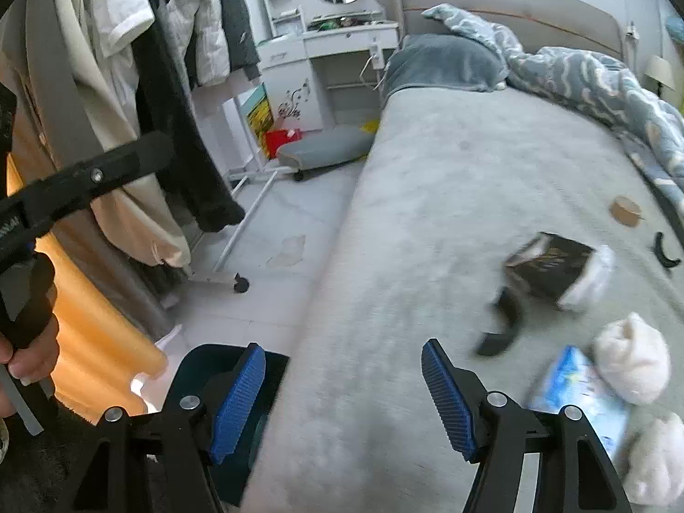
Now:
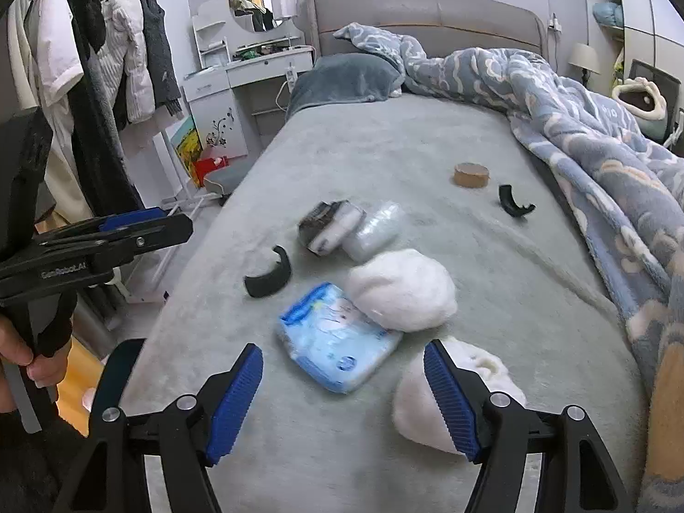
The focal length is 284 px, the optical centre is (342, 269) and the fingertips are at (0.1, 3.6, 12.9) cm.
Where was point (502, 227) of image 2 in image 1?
[665, 282]
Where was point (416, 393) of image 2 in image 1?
[657, 468]
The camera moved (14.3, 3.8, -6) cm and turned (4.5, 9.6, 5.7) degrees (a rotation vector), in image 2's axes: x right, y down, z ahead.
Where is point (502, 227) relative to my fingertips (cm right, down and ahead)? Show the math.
Same point in image 1: (665, 282)
Lens distortion: too large to triangulate
Depth ≈ 25.0 cm
Right of the camera ≈ 16.0 cm
Down from the camera ≈ -4.2 cm
From the fingertips = (right, down, depth) - fingertips = (16.0, -4.2, 25.0) - (0.1, 3.6, 12.9) = (15.9, -7.8, 12.1) cm
If I closed now, would that point be between the fingertips? no
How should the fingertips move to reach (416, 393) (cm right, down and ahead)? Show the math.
Same point in image 1: (657, 468)
Lens distortion: too large to triangulate
Depth ≈ 12.5 cm
Right of the camera ≈ 3.6 cm
Down from the camera ≈ 6.0 cm
From the fingertips = (right, down, depth) - fingertips = (3.6, 6.0, 12.5) - (0.1, 3.6, 12.9) = (3.5, 2.4, -0.4) cm
If I closed now, would that point be between the fingertips? no
